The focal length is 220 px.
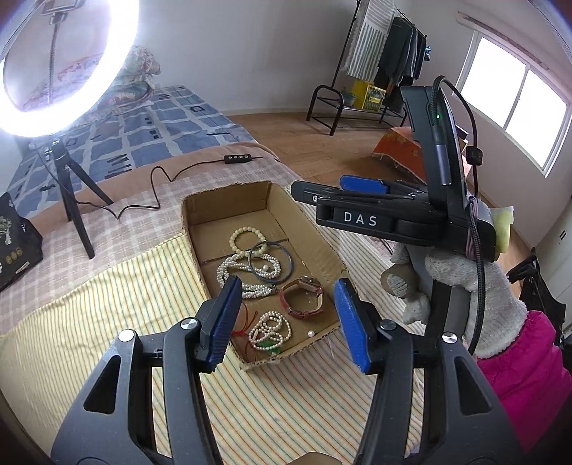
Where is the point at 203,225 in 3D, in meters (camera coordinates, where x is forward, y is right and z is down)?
(0.354, -0.141, -0.001)

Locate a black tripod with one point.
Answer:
(67, 186)

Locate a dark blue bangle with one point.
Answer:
[272,261]

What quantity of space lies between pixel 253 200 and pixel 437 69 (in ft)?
10.835

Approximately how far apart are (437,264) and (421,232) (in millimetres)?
27

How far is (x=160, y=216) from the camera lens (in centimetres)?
35.6

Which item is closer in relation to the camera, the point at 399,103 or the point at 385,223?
the point at 385,223

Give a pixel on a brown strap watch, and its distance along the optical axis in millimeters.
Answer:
(302, 297), 303 millimeters

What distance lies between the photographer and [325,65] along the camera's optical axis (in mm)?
1721

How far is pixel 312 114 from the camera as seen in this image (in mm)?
1965

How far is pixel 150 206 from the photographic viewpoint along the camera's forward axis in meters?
0.356

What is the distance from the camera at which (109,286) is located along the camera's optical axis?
0.238m

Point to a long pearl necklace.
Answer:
(247,275)

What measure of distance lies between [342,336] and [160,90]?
1506mm

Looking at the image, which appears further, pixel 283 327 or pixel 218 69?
pixel 218 69

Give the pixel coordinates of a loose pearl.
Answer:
(311, 333)

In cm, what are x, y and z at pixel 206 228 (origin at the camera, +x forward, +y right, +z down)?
(35.1, -13.4, 0.4)

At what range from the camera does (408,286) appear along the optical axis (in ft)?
0.474

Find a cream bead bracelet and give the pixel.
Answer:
(247,238)

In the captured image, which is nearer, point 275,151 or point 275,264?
point 275,264

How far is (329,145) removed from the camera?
1549mm

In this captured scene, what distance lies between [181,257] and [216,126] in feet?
1.865

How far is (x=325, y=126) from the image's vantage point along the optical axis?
1839 millimetres
